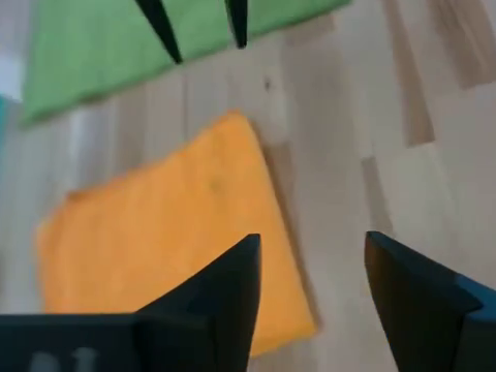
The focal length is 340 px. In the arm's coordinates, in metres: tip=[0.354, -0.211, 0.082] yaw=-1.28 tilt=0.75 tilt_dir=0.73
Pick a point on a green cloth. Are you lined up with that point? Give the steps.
Green cloth: pixel (98, 52)
Spot straight below the gripper: (357, 268)
Error right in the image ≈ -0.244 m
Error up in the image ≈ 0.224 m
Image right, in the arm's axes = (cos(yaw), sin(yaw)) = (cos(-1.28), sin(-1.28)) = (0.287, -0.958)
Image up, in the arm's axes = (-sin(yaw), cos(yaw)) = (0.958, 0.287)
Move = error right * image right + error up * image up = -0.244 * (0.287, -0.958) + 0.224 * (0.958, 0.287) = (0.145, 0.298) m
New position = tip + move = (0.354, -0.211) + (0.145, 0.298) = (0.499, 0.087) m
Length of the move = sqrt(0.145^2 + 0.298^2) = 0.331 m
Lined up (within 0.02 m)? 0.331 >= 0.02, so no
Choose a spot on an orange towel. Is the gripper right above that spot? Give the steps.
Orange towel: pixel (135, 233)
Spot straight below the gripper: (357, 268)
Error right in the image ≈ -0.165 m
Error up in the image ≈ 0.033 m
Image right, in the arm's axes = (cos(yaw), sin(yaw)) = (cos(-1.28), sin(-1.28)) = (0.287, -0.958)
Image up, in the arm's axes = (-sin(yaw), cos(yaw)) = (0.958, 0.287)
Move = error right * image right + error up * image up = -0.165 * (0.287, -0.958) + 0.033 * (0.958, 0.287) = (-0.016, 0.168) m
New position = tip + move = (0.354, -0.211) + (-0.016, 0.168) = (0.338, -0.043) m
Length of the move = sqrt((-0.016)^2 + 0.168^2) = 0.169 m
Lined up (within 0.02 m)? 0.169 >= 0.02, so no
